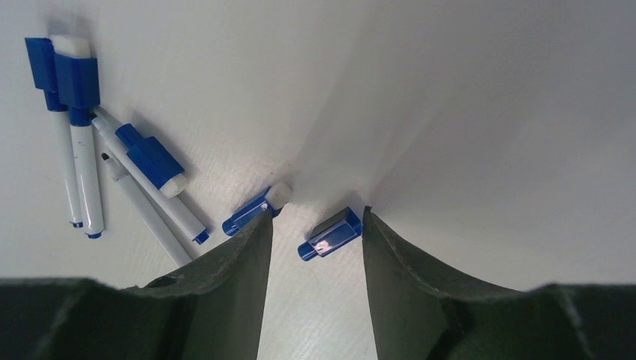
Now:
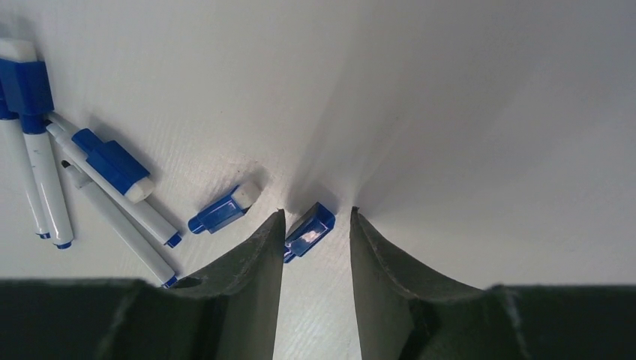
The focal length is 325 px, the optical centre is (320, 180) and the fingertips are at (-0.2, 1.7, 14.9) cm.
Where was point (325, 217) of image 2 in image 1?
[354, 222]
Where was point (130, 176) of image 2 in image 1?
[167, 172]
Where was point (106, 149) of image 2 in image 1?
[145, 144]
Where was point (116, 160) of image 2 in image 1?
[154, 155]
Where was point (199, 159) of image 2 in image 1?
[234, 159]
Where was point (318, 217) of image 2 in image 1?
[348, 222]
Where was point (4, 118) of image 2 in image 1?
[55, 109]
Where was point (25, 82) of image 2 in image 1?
[78, 76]
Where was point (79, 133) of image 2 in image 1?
[122, 127]
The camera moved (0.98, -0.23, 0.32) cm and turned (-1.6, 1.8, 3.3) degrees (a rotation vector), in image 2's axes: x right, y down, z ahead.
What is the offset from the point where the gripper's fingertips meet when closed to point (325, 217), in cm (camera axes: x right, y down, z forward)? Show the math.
Match in image 1: (354, 222)
Lens distortion: small
With the camera's turn undone = (354, 222) rotated by (1.6, -1.8, -3.3) degrees = (346, 211)
Disparity in x = 346 - 325 = 21 px
Pixels from centre = 346 - 320 = 26 px
Depth = (focal length * move right - pixels from centre * move ahead) / disparity = (325 * 0.98 - 26 * 0.32) / 21 = (318.5 - 8.32) / 21 = 310.18 / 21 = 14.8 cm
Right of the camera = (x - centre x) * depth / focal length = (325 - 320) * 14.8 / 325 = 0.2 cm
Down from the camera = (y - centre y) * depth / focal length = (217 - 180) * 14.8 / 325 = 1.7 cm
From the fingertips = (right, down, depth) - fingertips = (0.2, 1.7, 14.8) - (-0.2, 1.7, 14.9) = (0.4, 0.0, -0.1) cm
Between the fingers? yes
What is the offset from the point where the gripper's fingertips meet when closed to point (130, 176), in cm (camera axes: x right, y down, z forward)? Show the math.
Match in image 1: (167, 172)
Lens distortion: small
With the camera's turn undone = (167, 172) rotated by (1.6, -1.8, -3.3) degrees = (154, 172)
Disparity in x = 154 - 130 = 24 px
Pixels from centre = 154 - 320 = -166 px
Depth = (focal length * move right - pixels from centre * move ahead) / disparity = (325 * 0.98 - (-166) * 0.32) / 24 = (318.5 - (-53.12)) / 24 = 371.62 / 24 = 15.5 cm
Right of the camera = (x - centre x) * depth / focal length = (130 - 320) * 15.5 / 325 = -9.1 cm
Down from the camera = (y - centre y) * depth / focal length = (176 - 180) * 15.5 / 325 = -0.2 cm
From the fingertips = (right, down, depth) - fingertips = (-9.1, -0.2, 15.5) - (-0.2, 1.7, 14.9) = (-8.9, -1.9, 0.6) cm
Between the fingers? no
